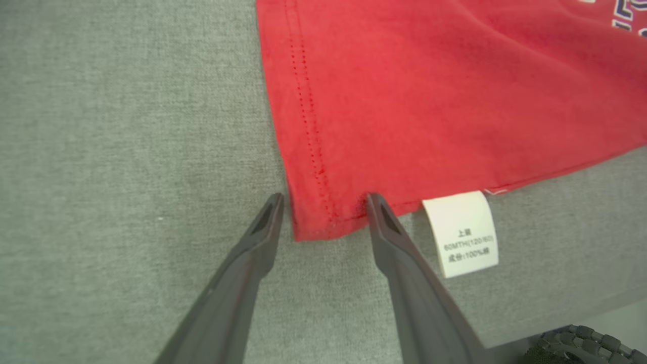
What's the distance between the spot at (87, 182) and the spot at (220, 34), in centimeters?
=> 7.6
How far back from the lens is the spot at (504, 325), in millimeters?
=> 114
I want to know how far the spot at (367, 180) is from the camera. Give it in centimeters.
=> 10.3
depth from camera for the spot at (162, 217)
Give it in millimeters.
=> 90
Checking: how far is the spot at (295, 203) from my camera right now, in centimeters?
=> 9.6
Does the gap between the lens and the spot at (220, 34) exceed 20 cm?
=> no
